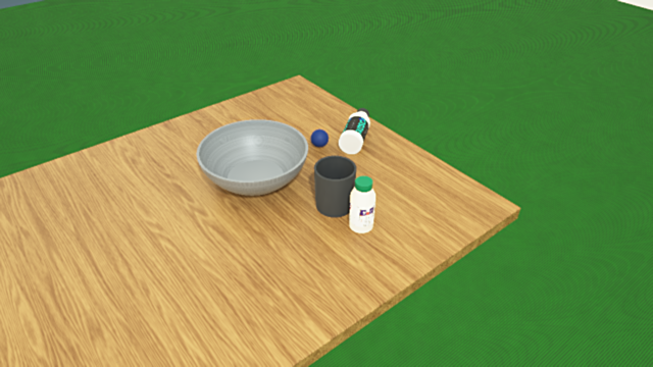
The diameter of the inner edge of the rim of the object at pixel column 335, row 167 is 68 mm.
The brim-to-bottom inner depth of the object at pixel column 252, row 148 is 67 mm.
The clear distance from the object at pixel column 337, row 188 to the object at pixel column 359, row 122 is 135 mm.
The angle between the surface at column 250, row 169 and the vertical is 90 degrees.
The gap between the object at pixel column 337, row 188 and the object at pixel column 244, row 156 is 33 mm.
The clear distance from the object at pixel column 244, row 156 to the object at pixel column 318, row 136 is 60 mm.
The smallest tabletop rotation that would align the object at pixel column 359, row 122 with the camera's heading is 15 degrees.
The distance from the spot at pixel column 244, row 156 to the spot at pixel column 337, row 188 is 264 mm.
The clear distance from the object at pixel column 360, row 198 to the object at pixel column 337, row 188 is 13 mm.
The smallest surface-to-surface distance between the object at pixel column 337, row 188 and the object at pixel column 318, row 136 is 145 mm.
